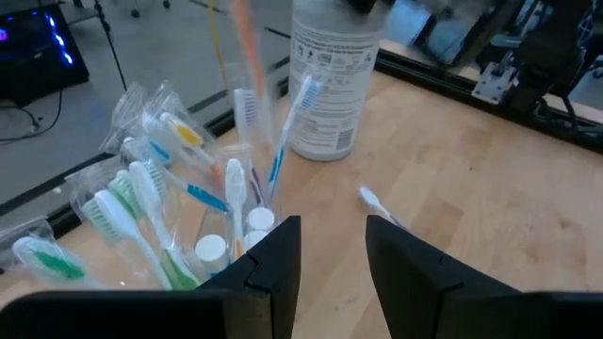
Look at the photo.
Prompt: In a right-to-left scan of the image, is the white lid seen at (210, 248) met after or before the midpoint? Return JSON.
Response: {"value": "after"}

Prompt: For the white lid to switch to the other side of the gripper, must it move left or right in the camera's view? Return JSON.
Response: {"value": "right"}

